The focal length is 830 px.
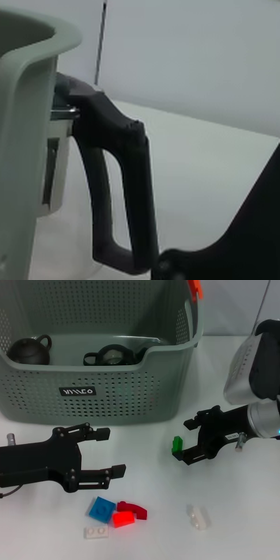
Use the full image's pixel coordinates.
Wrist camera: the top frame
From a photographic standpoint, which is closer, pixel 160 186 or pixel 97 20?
pixel 160 186

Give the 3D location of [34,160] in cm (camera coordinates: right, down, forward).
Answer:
(-3.6, 0.7, 29.0)

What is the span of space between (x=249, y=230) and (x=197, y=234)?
0.909 feet

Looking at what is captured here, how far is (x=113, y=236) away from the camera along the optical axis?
0.570 meters

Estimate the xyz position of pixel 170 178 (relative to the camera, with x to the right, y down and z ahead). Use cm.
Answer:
(2.6, 3.4, 72.0)

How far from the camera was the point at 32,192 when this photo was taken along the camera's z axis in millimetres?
294

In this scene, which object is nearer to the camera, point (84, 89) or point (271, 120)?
point (84, 89)

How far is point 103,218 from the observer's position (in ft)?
1.670

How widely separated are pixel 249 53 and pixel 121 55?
0.142 metres

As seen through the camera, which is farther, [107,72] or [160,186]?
[107,72]

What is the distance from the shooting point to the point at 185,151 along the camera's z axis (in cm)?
78.9

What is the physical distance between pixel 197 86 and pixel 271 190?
54.8 centimetres

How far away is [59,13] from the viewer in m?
0.807

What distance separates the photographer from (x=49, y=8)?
2.580 feet

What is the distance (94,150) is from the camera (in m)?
0.495

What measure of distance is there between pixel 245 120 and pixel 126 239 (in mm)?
356

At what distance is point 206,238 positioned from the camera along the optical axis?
0.616 m
